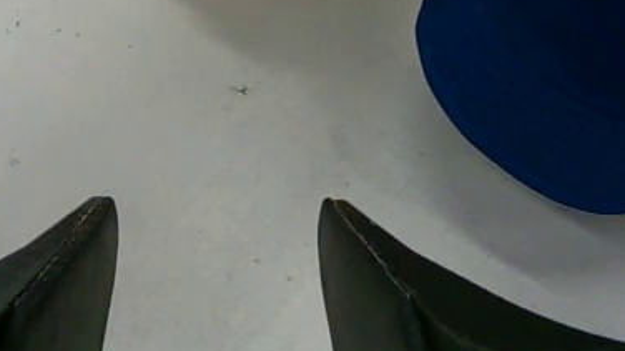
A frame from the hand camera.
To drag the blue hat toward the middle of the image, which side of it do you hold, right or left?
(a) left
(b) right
a

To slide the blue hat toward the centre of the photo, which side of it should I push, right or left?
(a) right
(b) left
a

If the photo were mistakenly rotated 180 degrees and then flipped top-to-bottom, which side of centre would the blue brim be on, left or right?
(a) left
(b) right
a

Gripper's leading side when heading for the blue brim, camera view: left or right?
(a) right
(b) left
a

